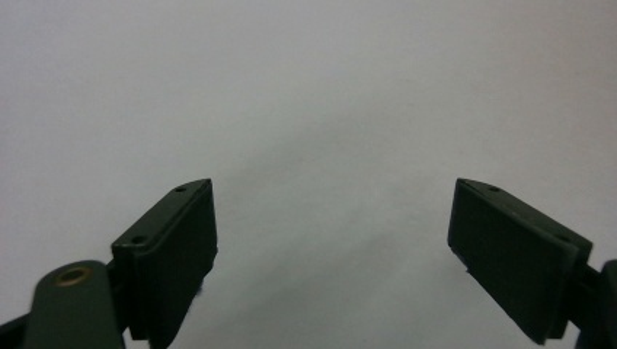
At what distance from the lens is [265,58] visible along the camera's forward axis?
19.2 cm

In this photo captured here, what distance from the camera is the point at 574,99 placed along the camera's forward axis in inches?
6.41

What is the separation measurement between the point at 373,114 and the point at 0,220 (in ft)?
0.629

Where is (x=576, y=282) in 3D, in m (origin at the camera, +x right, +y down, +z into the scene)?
(0.056, 0.023, 0.066)

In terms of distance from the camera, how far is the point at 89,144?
170 millimetres

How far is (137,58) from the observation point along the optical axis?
0.652 feet

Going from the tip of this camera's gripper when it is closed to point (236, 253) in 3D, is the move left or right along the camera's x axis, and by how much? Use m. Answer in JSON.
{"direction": "left", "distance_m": 0.041}

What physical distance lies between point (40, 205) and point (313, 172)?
135mm

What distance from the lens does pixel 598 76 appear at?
0.549ft

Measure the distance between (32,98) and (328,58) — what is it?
178 mm

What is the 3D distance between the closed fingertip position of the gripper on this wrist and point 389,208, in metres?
0.042

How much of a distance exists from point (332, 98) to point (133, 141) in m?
0.111

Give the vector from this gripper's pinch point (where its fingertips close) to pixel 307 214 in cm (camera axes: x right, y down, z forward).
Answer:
(-1.0, 1.1, 3.2)

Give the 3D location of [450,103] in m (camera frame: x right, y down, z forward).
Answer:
(0.076, -0.038, 0.168)

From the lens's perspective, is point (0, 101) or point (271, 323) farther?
point (0, 101)

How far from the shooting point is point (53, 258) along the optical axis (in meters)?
0.142

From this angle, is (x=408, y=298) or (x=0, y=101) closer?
(x=408, y=298)

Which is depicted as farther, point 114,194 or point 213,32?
point 213,32

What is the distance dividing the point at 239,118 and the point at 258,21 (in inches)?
3.15

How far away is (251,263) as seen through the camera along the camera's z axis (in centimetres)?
13.7

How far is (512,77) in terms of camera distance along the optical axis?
0.172 m

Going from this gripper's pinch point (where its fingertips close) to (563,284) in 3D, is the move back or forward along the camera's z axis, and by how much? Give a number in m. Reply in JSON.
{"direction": "back", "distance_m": 0.048}

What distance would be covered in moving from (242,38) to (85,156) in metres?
0.114

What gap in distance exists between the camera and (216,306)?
0.426ft

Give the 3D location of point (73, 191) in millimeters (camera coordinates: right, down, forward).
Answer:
(-118, 8, 157)
